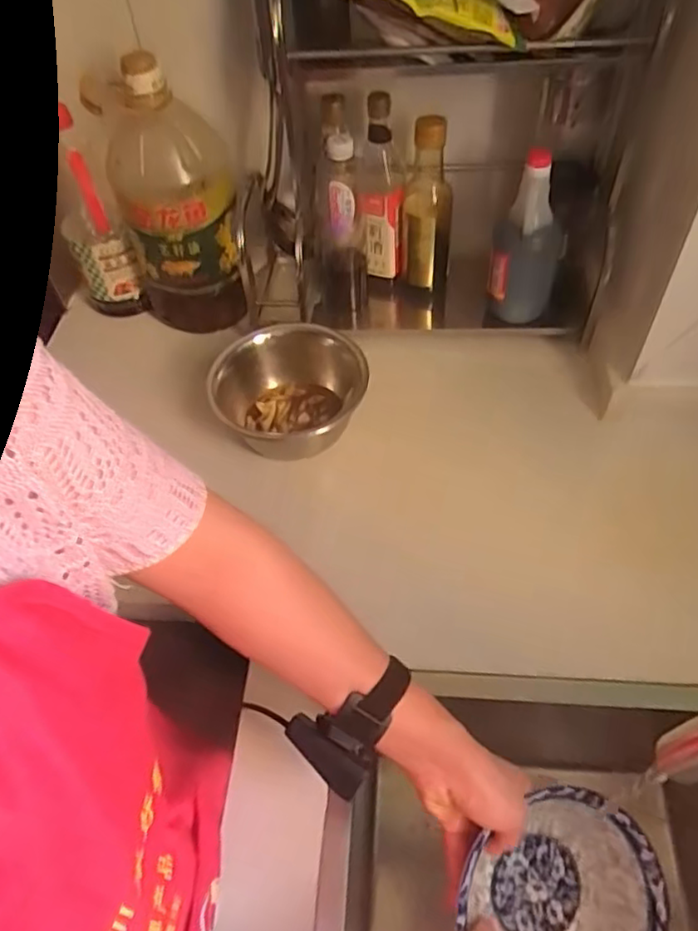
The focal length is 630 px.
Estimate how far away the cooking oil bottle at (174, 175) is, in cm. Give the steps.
Edges: (129, 51), (221, 329)
Actual span ≈ 38.4 cm
Span in the image = √((221 − 129)² + (329 − 51)²) = 293 px
Distance = focal length × actual span / span in the image = 630 × 38.4 / 293 = 82.6 cm
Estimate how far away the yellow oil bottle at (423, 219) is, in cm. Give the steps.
Edges: (439, 115), (431, 326)
Actual span ≈ 29.3 cm
Span in the image = √((439 − 431)² + (326 − 115)²) = 211 px
Distance = focal length × actual span / span in the image = 630 × 29.3 / 211 = 87.5 cm
